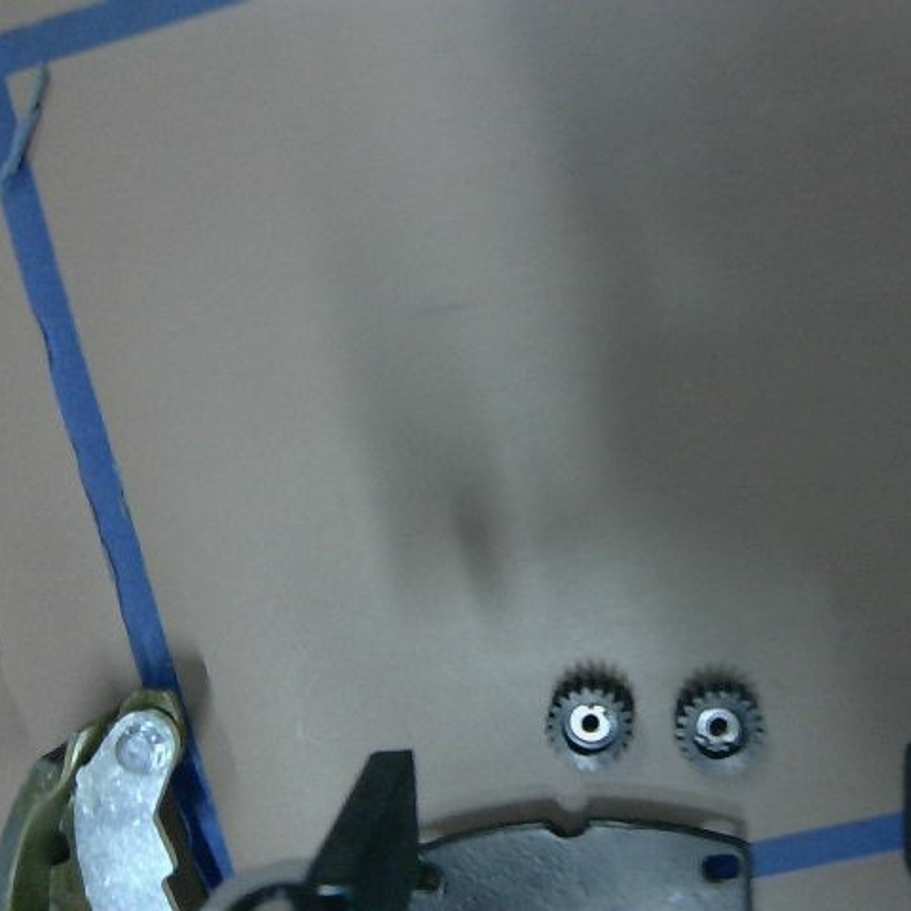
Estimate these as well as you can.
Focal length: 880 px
For my lab report, what is the width of the gear at (589,725) (centimetres)? Digits only.
=> 2.2
